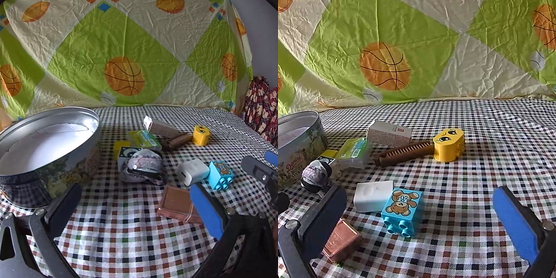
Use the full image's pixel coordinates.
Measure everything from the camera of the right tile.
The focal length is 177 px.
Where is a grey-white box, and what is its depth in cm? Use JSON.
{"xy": [388, 133], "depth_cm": 29.7}
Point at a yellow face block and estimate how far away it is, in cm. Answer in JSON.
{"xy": [449, 146], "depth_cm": 25.7}
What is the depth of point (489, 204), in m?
0.182
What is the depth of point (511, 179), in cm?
21.3
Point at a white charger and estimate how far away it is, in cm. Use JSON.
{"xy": [372, 195], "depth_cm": 18.8}
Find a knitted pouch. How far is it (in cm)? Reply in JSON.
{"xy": [315, 175], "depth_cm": 18.7}
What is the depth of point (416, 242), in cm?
15.0
